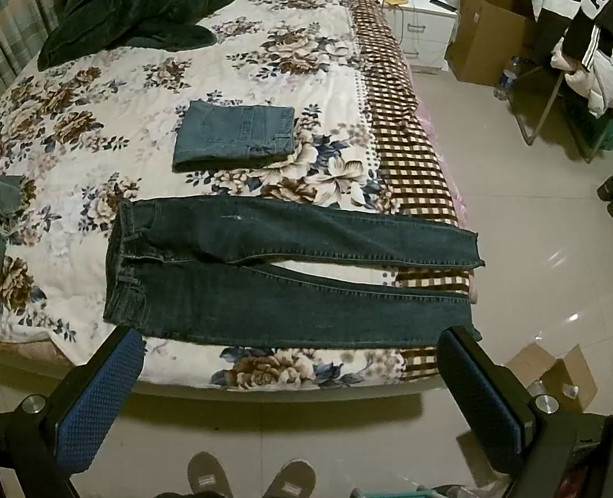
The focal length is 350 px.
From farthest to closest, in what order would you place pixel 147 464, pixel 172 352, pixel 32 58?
pixel 32 58 → pixel 147 464 → pixel 172 352

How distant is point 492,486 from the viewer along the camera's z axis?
996 mm

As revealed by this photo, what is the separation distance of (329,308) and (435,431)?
77.6cm

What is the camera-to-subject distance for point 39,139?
990mm

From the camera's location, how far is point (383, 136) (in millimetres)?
1004

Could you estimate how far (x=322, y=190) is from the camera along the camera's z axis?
35.71 inches

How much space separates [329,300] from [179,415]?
2.552ft

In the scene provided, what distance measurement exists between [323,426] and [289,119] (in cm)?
103.4

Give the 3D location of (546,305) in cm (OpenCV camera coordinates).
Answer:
(112.5, 27.9, 134.9)

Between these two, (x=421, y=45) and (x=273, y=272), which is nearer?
(x=273, y=272)

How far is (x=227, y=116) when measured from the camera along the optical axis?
0.989 m

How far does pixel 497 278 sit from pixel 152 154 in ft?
4.799

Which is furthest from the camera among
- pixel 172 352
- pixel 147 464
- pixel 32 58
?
pixel 32 58

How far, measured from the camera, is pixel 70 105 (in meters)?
1.073

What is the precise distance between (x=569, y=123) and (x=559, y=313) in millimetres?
1549

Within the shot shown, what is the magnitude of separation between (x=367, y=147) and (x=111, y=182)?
2.505 ft

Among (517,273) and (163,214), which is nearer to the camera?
(163,214)

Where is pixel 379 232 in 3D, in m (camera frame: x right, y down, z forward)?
(0.179, -0.040, 0.849)

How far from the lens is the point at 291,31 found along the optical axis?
1.309 m

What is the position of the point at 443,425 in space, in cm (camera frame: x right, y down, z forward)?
(52.2, 67.1, 113.2)

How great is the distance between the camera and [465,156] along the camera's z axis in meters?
1.740

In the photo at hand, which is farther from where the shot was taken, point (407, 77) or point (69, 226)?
point (407, 77)

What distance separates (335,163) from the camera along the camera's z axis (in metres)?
0.948
